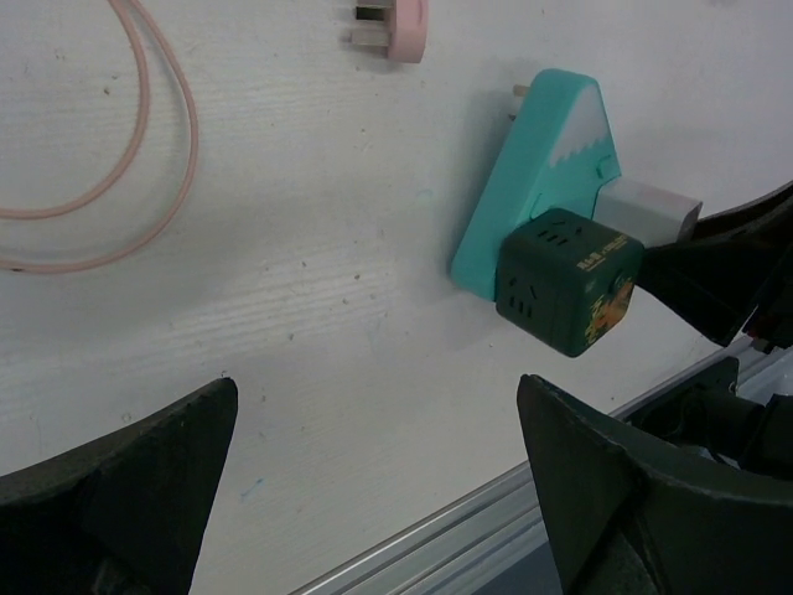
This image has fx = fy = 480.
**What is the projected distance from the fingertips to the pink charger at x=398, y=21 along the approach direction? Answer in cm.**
approximately 17.0 cm

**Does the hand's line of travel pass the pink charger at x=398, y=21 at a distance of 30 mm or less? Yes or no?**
no

